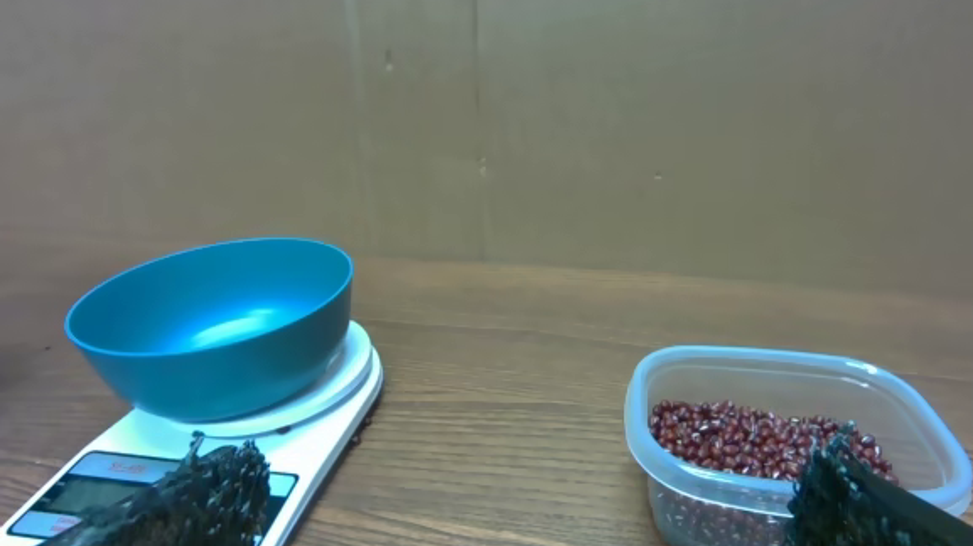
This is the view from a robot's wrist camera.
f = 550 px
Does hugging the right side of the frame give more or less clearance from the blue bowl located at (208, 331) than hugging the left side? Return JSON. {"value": "more"}
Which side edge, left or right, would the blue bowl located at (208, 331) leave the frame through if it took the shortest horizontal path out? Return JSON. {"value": "left"}
